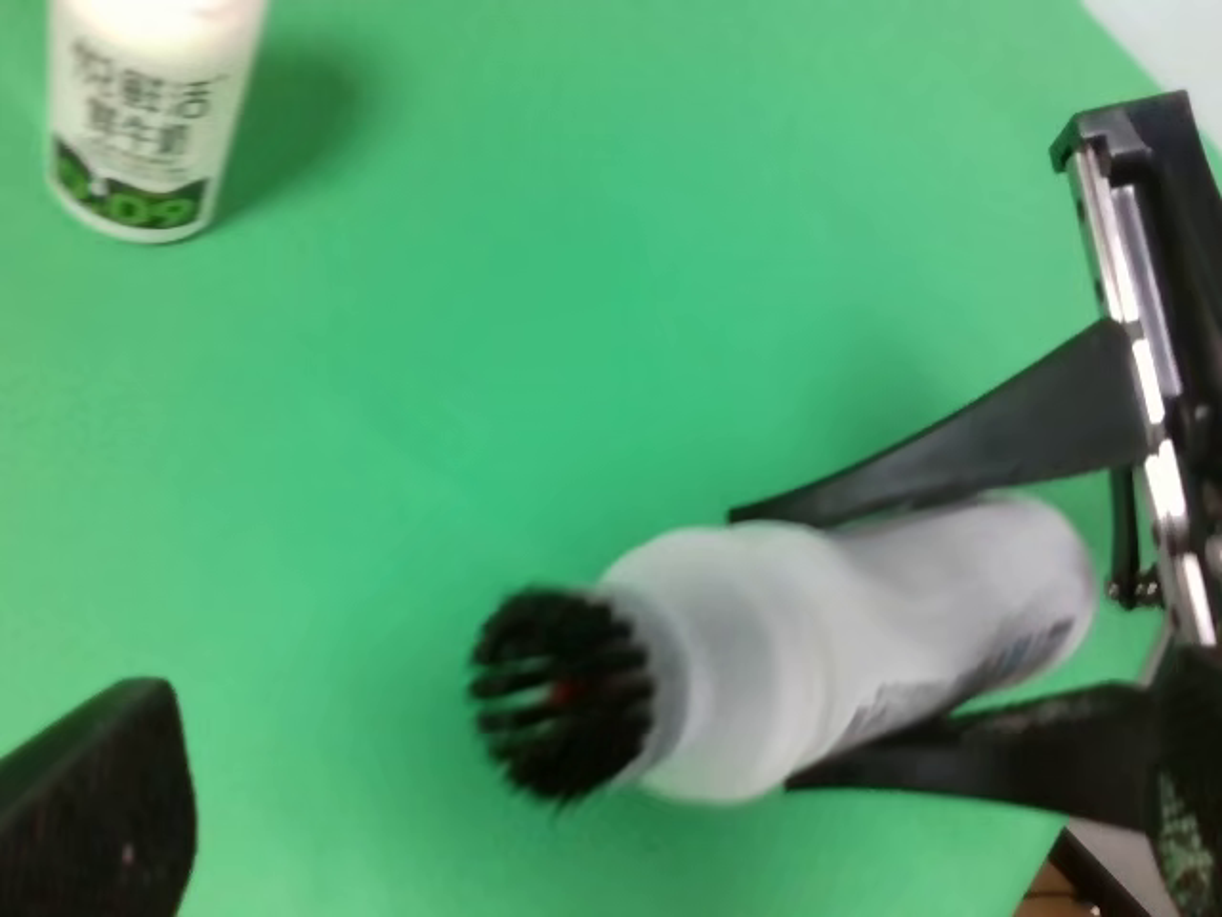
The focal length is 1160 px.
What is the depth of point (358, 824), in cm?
35.6
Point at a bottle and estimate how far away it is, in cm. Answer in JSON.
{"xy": [146, 71], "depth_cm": 31.0}
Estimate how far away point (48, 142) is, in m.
0.383
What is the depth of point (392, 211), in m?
0.428
